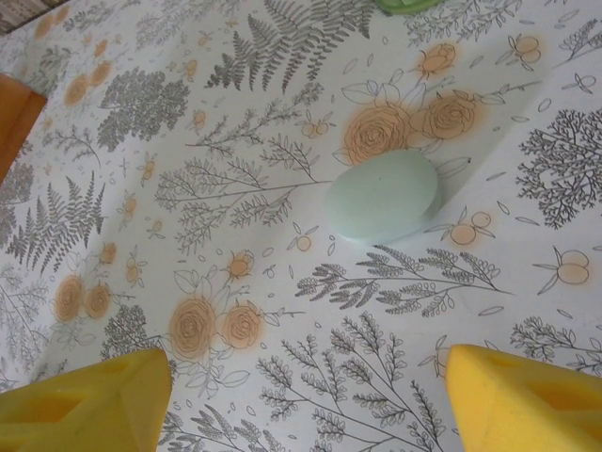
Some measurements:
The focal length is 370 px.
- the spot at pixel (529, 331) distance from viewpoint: 160 mm
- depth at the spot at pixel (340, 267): 209 mm
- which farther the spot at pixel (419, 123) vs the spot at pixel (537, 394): the spot at pixel (419, 123)
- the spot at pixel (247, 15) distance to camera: 305 mm
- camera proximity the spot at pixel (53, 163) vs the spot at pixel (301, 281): the spot at pixel (301, 281)
